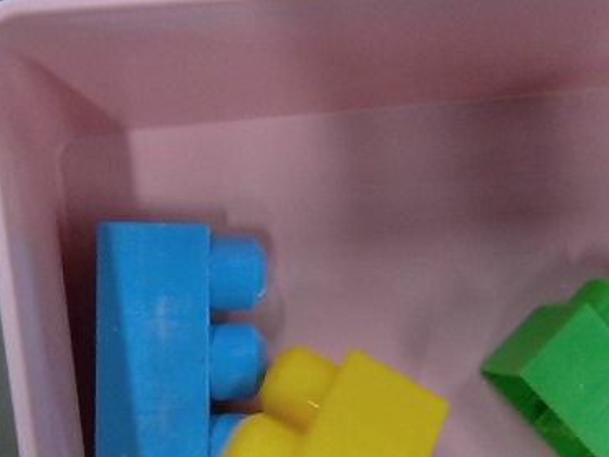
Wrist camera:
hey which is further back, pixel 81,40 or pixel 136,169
Pixel 136,169
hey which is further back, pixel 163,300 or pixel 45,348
Pixel 163,300
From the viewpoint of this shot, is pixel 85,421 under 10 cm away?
No
